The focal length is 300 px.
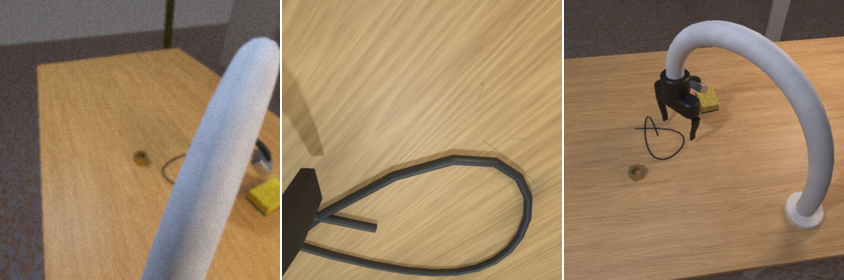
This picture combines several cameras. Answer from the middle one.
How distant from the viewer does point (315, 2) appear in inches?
3.62

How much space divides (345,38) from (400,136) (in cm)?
4.5

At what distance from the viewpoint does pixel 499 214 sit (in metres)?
0.167

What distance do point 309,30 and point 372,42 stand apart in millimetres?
20

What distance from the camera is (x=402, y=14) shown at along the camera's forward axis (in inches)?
3.73

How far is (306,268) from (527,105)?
169 millimetres

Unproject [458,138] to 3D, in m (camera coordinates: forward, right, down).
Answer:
(0.129, 0.016, -0.001)

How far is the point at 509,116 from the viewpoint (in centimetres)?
12.2

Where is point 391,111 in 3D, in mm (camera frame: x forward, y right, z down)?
(118, -12, -11)

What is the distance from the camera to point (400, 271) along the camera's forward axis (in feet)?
0.640

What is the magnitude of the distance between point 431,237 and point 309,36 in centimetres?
12.9

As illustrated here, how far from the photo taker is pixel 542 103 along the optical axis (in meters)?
0.118

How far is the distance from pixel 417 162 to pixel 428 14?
66mm

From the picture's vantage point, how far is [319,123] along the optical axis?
12.1 cm

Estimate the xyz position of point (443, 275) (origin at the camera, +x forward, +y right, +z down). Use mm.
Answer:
(201, 15, 91)

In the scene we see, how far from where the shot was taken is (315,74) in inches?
4.22

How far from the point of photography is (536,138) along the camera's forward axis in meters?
0.131
